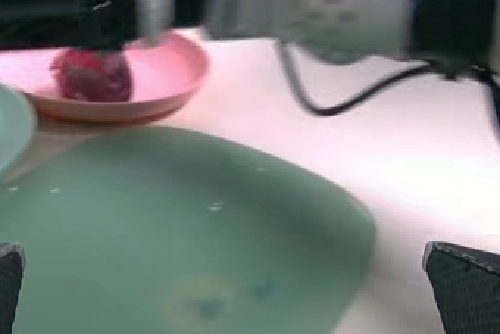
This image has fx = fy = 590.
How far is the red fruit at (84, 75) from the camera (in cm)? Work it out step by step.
Real size ≈ 5.7 cm
Endpoints: (53, 75), (131, 75)
Apparent size = 131 - 53 = 78 px
Depth = focal length × real size / apparent size = 590 × 5.7 / 78 = 43.1 cm
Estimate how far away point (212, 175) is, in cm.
38.0
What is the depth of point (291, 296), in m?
0.29
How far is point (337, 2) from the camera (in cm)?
27.5
